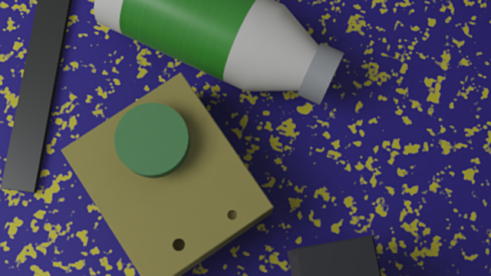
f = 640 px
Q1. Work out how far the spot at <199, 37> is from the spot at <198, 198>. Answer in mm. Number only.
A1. 81

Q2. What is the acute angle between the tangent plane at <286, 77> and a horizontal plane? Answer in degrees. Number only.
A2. 54

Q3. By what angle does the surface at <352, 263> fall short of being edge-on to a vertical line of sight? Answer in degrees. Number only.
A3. 90

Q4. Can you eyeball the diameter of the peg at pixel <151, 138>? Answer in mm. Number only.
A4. 35

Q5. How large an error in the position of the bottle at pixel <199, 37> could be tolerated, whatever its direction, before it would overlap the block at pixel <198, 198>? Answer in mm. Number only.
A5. 10

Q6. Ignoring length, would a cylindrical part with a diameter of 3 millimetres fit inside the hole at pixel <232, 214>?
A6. Yes

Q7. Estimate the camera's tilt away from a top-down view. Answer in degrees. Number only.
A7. 11

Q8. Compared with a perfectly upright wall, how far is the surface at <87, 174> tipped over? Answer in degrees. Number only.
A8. 90

